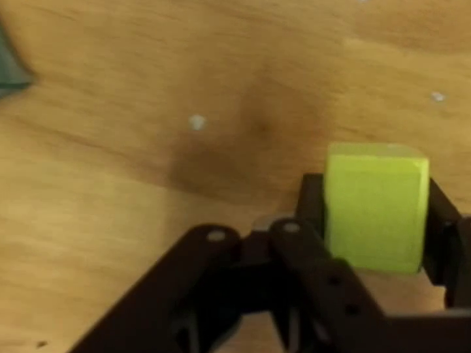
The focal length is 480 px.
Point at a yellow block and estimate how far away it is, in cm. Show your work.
Location: (376, 188)
Edges: (326, 203), (427, 210)
Span in the image = sqrt((427 - 326)^2 + (210 - 203)^2) = 101 px
Actual span ≈ 3.0 cm
Depth = focal length * actual span / span in the image = 480 * 3.0 / 101 = 14.3 cm
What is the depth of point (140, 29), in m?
0.186
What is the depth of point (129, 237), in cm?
20.0
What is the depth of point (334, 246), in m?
0.146
